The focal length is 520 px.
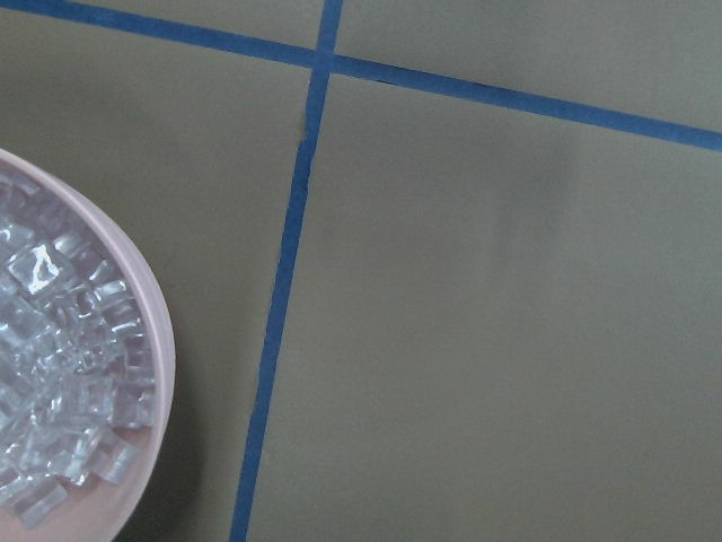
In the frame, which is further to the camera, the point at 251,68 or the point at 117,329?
the point at 251,68

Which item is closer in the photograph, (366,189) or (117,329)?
(117,329)

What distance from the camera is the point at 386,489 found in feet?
1.033

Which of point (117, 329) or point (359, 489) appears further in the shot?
point (359, 489)

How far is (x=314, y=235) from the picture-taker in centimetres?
29.8

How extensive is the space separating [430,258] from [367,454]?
12.3 centimetres

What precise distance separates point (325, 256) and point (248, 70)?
0.365ft

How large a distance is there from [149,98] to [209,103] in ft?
0.108

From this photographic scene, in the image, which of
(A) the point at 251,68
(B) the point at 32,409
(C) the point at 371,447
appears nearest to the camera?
(B) the point at 32,409

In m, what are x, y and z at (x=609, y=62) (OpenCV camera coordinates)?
(0.139, -0.116, 0.293)

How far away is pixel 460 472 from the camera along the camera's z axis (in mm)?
315

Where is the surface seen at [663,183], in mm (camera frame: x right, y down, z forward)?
(174, -49, 301)

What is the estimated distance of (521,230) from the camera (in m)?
0.301

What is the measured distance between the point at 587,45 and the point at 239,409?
28.7cm

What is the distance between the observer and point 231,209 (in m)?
0.295

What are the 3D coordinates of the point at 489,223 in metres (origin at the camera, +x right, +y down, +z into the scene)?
(0.073, -0.027, 0.300)

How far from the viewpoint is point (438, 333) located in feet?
1.005

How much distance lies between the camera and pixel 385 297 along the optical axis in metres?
0.303

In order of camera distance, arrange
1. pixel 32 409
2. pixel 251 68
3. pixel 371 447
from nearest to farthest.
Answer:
pixel 32 409
pixel 251 68
pixel 371 447

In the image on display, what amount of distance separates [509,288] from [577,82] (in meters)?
0.122

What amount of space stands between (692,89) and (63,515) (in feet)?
1.336

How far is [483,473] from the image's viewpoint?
1.036 ft

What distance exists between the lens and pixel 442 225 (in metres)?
0.300
